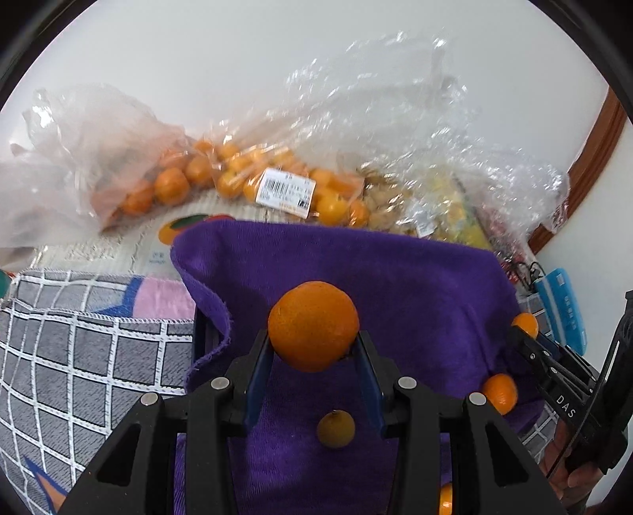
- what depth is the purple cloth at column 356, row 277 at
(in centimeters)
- 21.5cm
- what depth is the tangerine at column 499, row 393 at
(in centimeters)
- 15.1cm
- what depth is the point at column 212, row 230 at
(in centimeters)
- 16.8cm
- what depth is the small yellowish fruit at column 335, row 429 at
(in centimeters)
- 12.5cm
